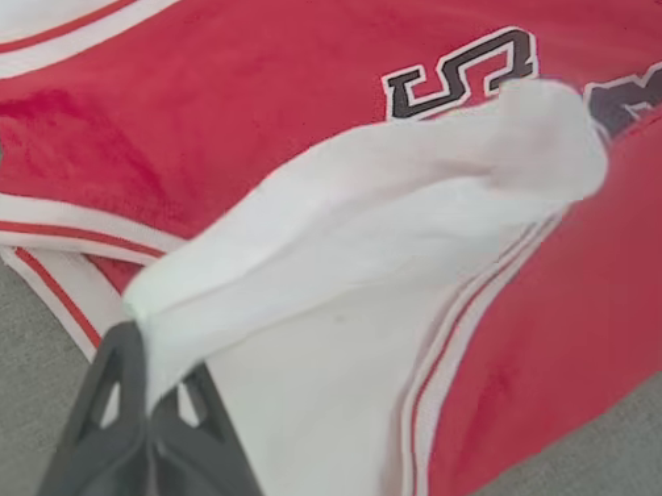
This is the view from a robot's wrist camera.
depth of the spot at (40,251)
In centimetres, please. Its depth is about 22.1 cm.
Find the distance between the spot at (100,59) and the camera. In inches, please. Somewhere near 9.1 in.
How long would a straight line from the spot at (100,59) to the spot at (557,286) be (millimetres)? Roughly 190 mm.
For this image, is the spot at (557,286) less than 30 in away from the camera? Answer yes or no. yes
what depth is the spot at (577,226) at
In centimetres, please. The depth is 26.5 cm.
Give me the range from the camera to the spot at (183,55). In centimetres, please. I'd estimate 24.6 cm.
